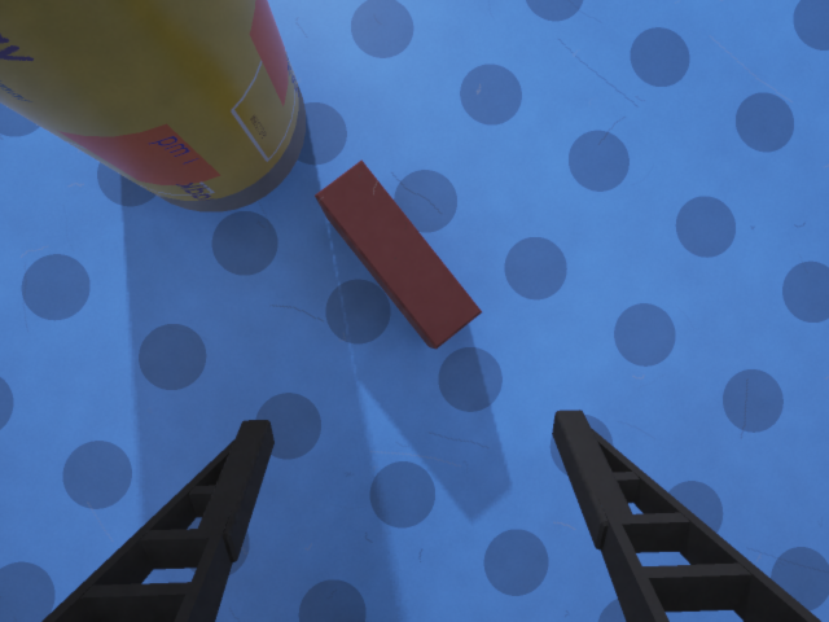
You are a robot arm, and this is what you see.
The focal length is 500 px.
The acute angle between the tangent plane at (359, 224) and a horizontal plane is 0 degrees.
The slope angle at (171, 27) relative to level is 90 degrees.
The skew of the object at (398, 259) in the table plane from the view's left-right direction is 52 degrees.
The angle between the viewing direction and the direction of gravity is 4 degrees.
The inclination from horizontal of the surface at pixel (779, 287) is 0 degrees.
